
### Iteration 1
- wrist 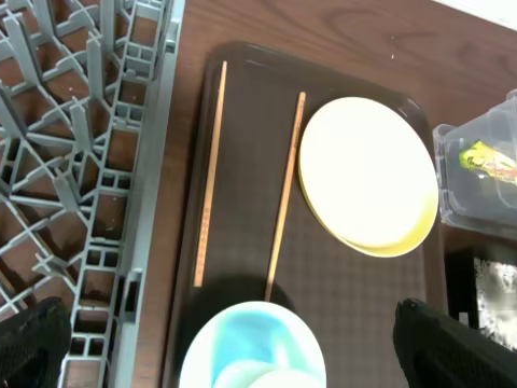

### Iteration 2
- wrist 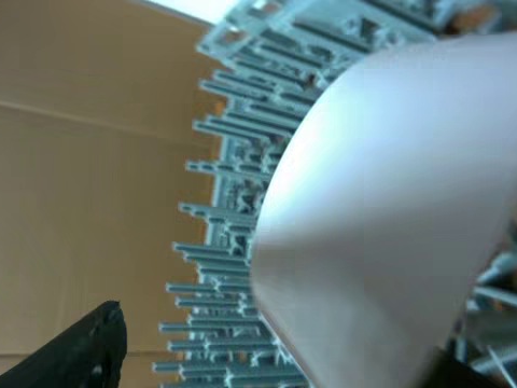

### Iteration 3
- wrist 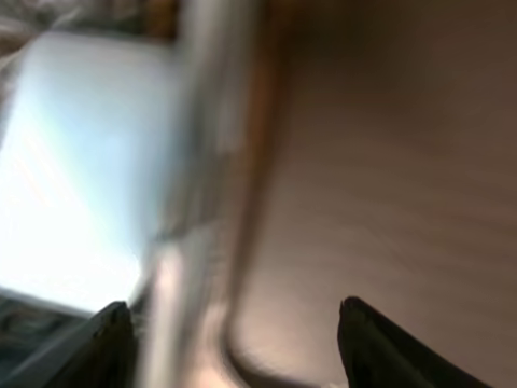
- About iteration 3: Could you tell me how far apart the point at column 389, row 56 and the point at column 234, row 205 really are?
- About 12.6cm apart.
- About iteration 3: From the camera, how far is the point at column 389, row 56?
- It's about 20.8cm away.
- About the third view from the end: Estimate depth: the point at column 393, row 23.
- It's about 52.7cm away.
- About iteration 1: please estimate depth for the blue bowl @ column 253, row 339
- Somewhere near 31.1cm.
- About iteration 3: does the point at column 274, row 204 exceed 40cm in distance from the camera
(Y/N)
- N
